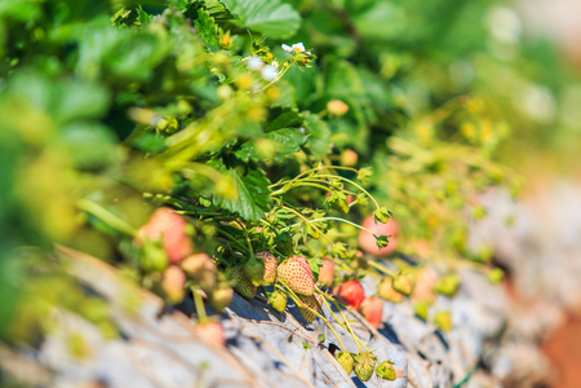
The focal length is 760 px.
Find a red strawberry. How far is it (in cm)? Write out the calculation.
Position in the image: (168, 234)
Edge pixels: (151, 217), (189, 254)
Span in the image = √((189 - 151)² + (254 - 217)²) = 53 px
Actual span ≈ 3.1 cm
Depth = focal length · actual span / span in the image = 760 · 3.1 / 53 = 44.5 cm
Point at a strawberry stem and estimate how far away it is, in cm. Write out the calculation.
Position in the image: (310, 309)
Edge pixels: (279, 281), (344, 345)
Span in the image = √((344 - 279)² + (345 - 281)²) = 91 px
Actual span ≈ 6.3 cm
Depth = focal length · actual span / span in the image = 760 · 6.3 / 91 = 52.6 cm
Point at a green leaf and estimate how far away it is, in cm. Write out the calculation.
Position in the image: (279, 136)
Edge pixels: (243, 161), (302, 117)
Span in the image = √((302 - 243)² + (161 - 117)²) = 74 px
Actual span ≈ 5.2 cm
Depth = focal length · actual span / span in the image = 760 · 5.2 / 74 = 53.4 cm
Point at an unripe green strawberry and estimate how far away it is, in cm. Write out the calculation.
Position in the image: (297, 276)
Edge pixels: (285, 260), (311, 294)
Span in the image = √((311 - 285)² + (294 - 260)²) = 43 px
Actual span ≈ 2.9 cm
Depth = focal length · actual span / span in the image = 760 · 2.9 / 43 = 51.3 cm
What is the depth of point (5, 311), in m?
0.361
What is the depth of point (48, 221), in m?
0.371
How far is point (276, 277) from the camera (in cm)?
51.5
